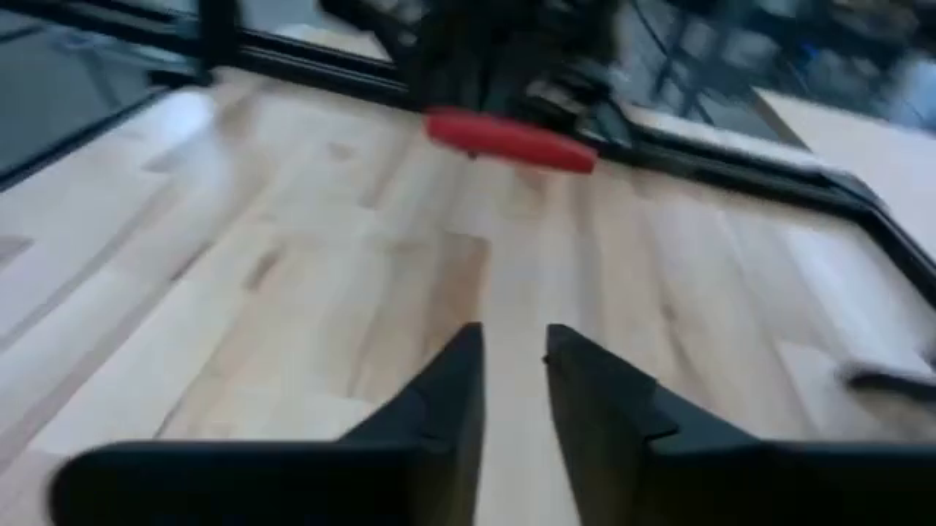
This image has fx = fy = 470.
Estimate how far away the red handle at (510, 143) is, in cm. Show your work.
True size ≈ 1.5 cm
Edges: (507, 158), (515, 122)
Apparent size = √((515 − 507)² + (158 − 122)²) = 37 px
Depth = focal length × true size / apparent size = 470 × 1.5 / 37 = 19.1 cm
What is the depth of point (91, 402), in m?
0.217
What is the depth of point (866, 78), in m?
2.585
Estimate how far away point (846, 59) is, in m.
2.545
